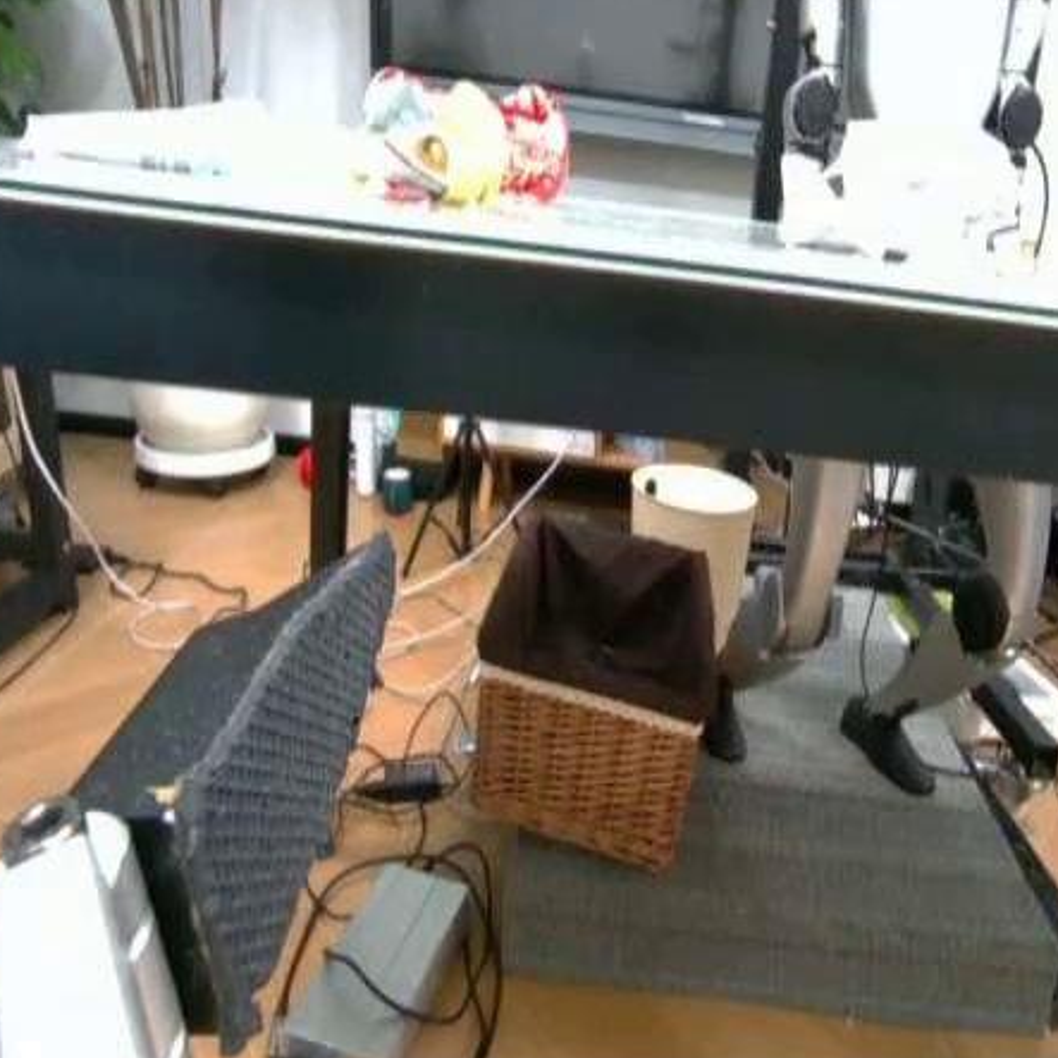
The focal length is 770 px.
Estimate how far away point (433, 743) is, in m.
1.452
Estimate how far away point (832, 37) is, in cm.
106.5
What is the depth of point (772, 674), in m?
1.198
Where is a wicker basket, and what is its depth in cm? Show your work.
Position in the image: (586, 770)
Endpoints: (481, 742), (685, 800)
Span in pixels = √((685 − 481)² + (800 − 742)²) = 212 px
Physical span ≈ 28.2 cm
Distance = focal length × physical span / span in pixels = 770 × 28.2 / 212 = 102.4 cm
